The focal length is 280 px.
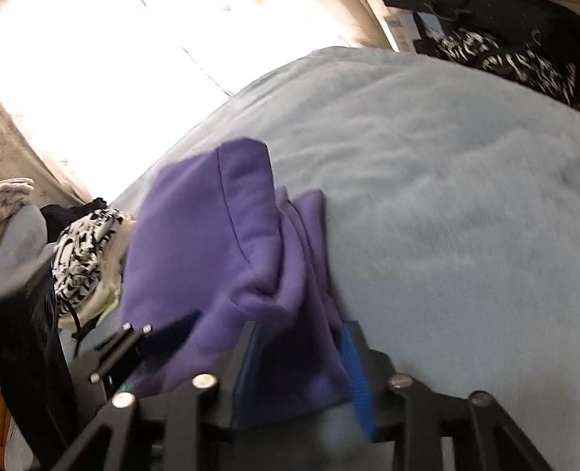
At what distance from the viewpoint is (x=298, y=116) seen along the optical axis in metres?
0.571

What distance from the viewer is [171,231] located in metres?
0.251

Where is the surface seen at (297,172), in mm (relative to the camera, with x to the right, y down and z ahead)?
(12, -97, 418)

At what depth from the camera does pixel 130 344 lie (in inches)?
6.40

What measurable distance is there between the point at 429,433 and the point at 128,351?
0.185 meters

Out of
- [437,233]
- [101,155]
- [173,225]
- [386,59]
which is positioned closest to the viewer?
[437,233]

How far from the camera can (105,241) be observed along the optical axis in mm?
549

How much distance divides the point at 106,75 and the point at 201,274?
54.86 inches

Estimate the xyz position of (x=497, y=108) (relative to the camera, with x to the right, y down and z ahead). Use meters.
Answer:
(0.280, -0.181, 0.270)

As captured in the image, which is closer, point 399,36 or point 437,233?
point 437,233

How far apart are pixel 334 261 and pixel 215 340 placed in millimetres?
143

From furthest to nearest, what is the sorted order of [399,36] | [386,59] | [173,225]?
1. [399,36]
2. [386,59]
3. [173,225]

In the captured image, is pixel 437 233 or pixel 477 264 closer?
pixel 477 264

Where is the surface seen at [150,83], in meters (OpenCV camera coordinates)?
(-0.675, -0.742, 1.064)

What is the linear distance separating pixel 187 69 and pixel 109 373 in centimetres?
131.9

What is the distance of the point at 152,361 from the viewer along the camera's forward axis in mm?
177

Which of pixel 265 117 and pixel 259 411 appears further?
pixel 265 117

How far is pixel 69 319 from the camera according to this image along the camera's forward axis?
1.697 feet

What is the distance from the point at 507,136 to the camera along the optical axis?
9.28 inches

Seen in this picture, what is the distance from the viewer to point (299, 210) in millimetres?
312

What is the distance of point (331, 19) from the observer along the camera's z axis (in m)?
0.931

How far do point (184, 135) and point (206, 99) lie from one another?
0.208 meters

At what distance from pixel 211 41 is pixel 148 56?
1.005 feet
